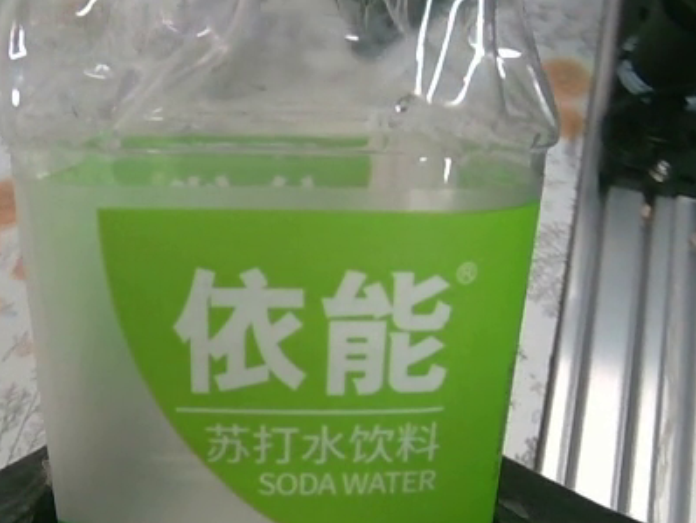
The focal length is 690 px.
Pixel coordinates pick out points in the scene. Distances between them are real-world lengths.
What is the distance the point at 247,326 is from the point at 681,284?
1.464ft

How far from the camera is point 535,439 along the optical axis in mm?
393

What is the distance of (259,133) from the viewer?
0.062 metres

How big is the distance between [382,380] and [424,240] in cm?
1.3

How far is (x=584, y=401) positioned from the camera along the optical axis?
1.337 ft

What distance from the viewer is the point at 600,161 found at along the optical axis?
0.494 m

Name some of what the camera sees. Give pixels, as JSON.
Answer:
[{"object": "green-labelled clear plastic bottle", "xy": [275, 340]}]

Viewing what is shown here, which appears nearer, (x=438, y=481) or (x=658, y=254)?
(x=438, y=481)

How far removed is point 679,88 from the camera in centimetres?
49.4

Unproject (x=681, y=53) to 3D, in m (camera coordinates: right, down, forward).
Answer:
(0.210, -0.131, 0.473)

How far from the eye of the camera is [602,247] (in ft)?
1.515

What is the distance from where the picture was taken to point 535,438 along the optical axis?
1.293 feet

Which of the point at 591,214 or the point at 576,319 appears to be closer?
the point at 576,319

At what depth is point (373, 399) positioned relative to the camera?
0.064 meters

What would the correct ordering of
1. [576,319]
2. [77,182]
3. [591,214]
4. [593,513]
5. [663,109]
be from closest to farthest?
[77,182], [593,513], [576,319], [591,214], [663,109]

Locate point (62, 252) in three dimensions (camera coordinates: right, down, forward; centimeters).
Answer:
(-2.7, -0.1, 6.2)

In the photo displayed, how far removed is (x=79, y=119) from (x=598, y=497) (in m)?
0.383
